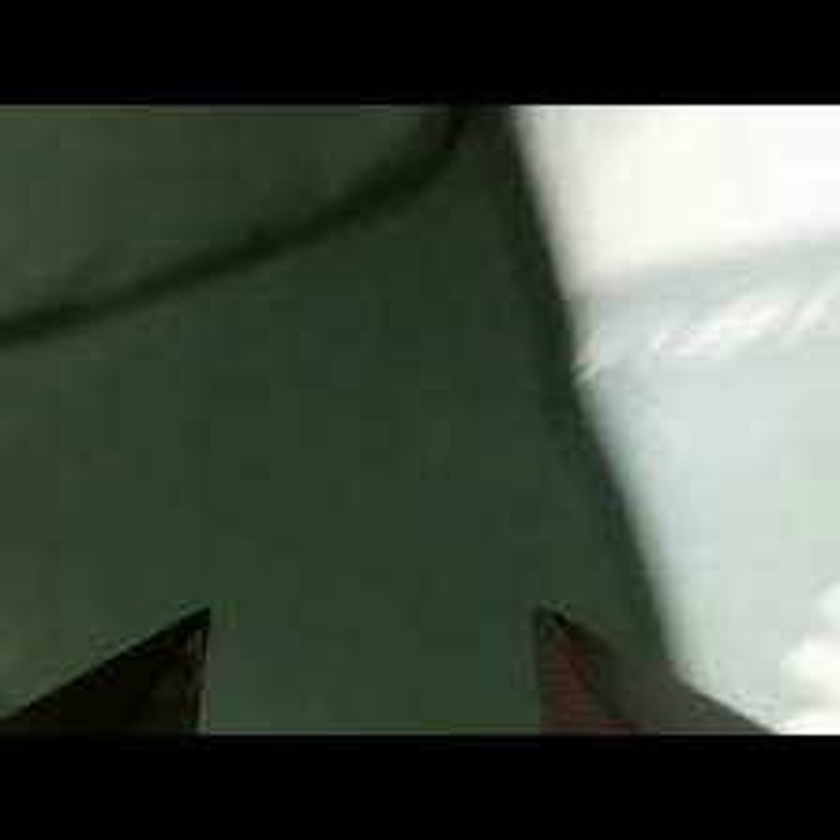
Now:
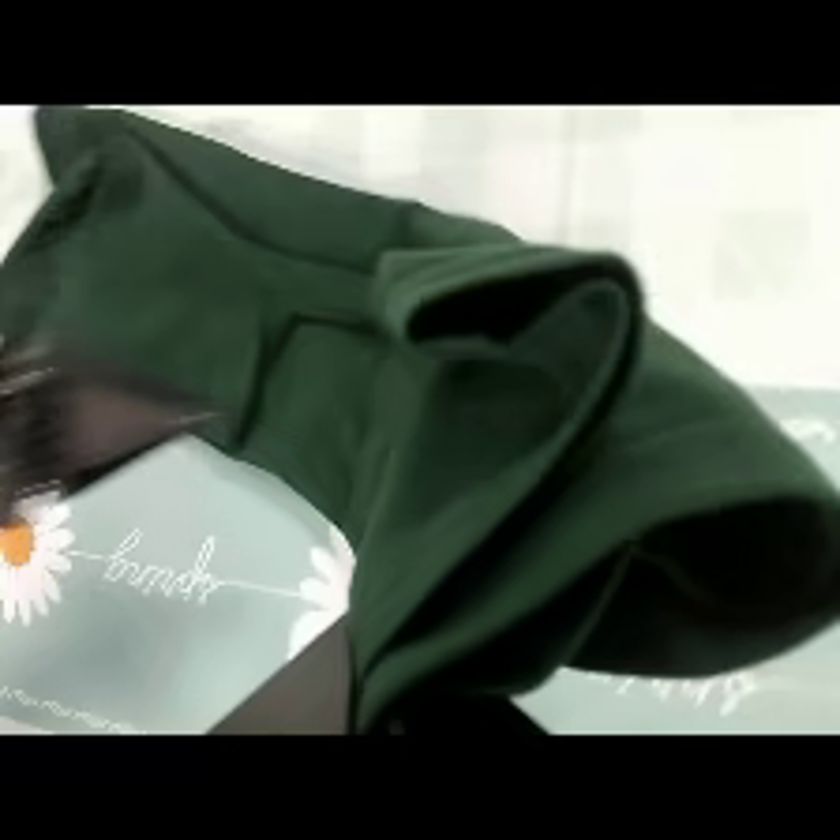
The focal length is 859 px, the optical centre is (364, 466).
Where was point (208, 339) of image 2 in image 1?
out of view
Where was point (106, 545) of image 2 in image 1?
out of view
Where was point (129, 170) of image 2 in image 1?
out of view
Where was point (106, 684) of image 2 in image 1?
out of view
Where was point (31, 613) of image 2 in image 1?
out of view
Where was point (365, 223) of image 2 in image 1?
out of view
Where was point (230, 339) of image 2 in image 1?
out of view
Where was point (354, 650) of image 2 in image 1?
on the gripper
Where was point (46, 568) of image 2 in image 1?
out of view
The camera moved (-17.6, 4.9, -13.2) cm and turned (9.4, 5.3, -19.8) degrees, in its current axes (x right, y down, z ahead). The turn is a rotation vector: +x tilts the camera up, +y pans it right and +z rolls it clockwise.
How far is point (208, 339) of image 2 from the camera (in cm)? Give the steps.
In image 1: out of view, so can't triangulate
Depth by eye ≈ 52.3 cm
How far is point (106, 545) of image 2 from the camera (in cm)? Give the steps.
In image 1: out of view, so can't triangulate
Depth by eye ≈ 60.0 cm
